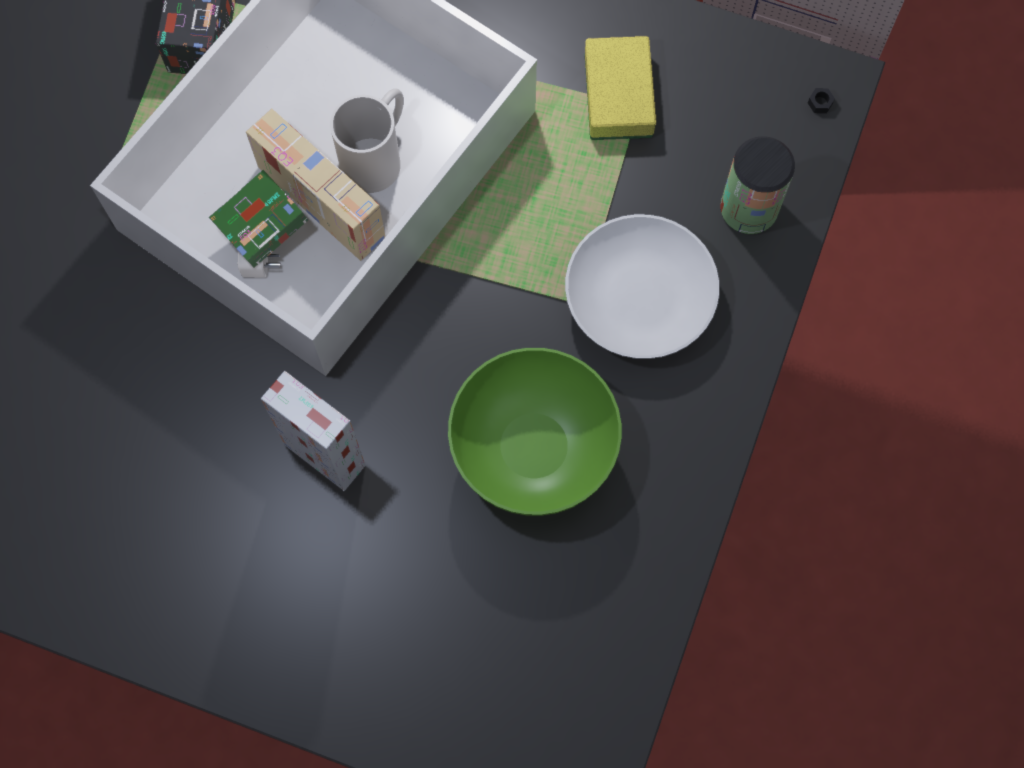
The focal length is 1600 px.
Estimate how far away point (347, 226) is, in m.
1.729
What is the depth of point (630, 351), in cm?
175.3
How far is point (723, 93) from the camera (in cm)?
187.8
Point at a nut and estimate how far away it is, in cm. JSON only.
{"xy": [823, 94], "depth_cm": 186.9}
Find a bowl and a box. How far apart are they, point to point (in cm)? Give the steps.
Bowl: at (534, 431), depth ≈ 174.9 cm
Box: at (258, 218), depth ≈ 175.1 cm
Difference in the image plane ≈ 38.1 cm
Depth difference = 175.1 − 174.9 = 0.2 cm
Straight-line distance = √(difference in the image plane² + depth difference²) = √(38.1² + 0.2²) = 38.1 cm
